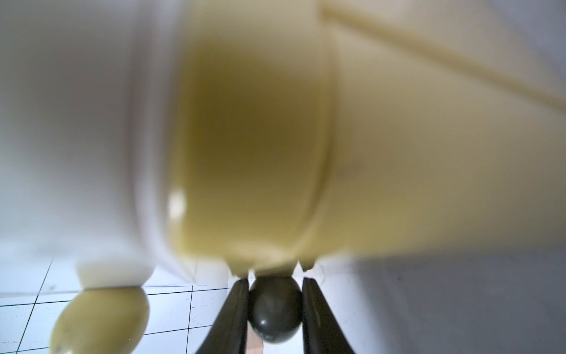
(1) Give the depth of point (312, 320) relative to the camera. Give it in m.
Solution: 0.072 m
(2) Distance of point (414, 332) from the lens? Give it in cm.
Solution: 6.7 cm
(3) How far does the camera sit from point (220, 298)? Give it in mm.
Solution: 560 mm
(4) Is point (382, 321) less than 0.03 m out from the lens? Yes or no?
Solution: no
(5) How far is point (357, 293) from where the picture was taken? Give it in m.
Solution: 0.093 m
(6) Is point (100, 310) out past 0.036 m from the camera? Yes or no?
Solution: yes
